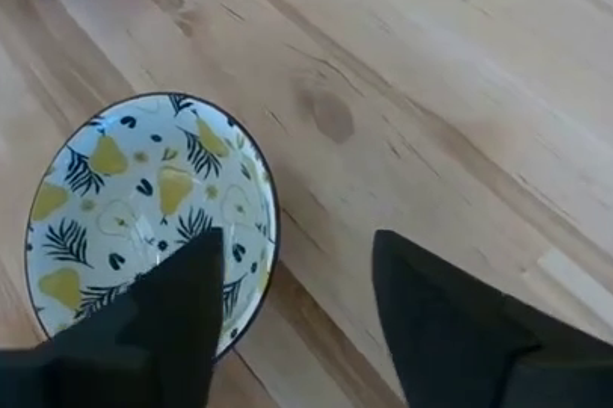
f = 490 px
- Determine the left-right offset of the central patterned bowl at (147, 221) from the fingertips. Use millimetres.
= left: 69
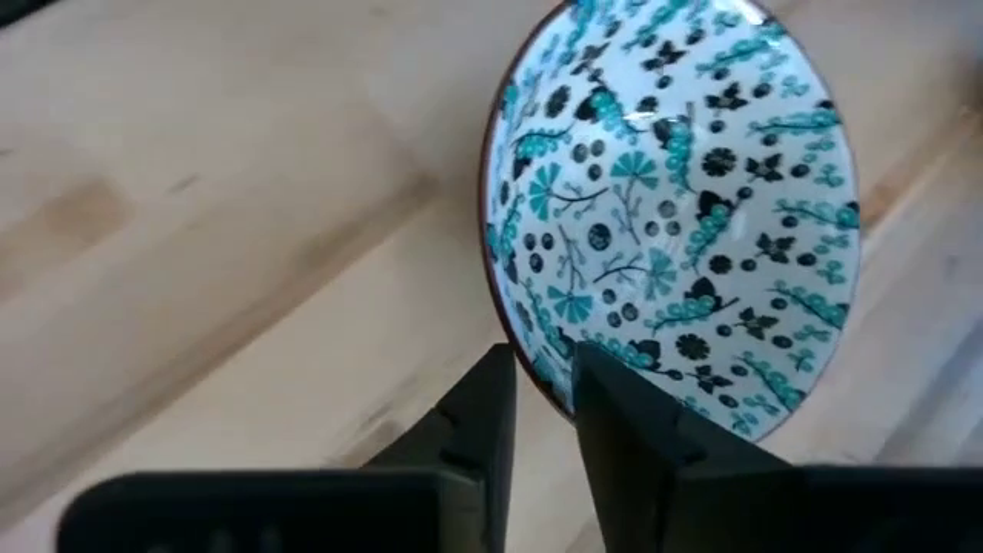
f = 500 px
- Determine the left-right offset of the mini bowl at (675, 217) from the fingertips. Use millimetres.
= right: 40
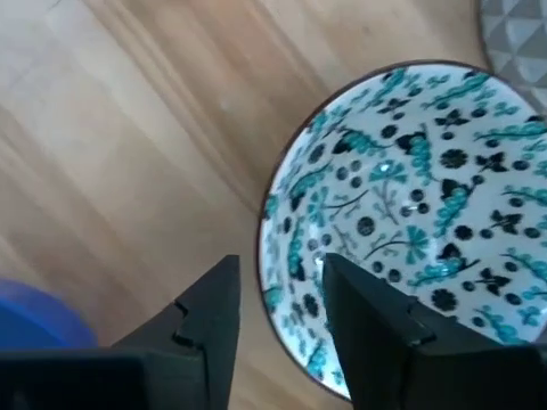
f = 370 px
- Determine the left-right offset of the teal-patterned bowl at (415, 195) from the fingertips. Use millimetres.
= right: 67
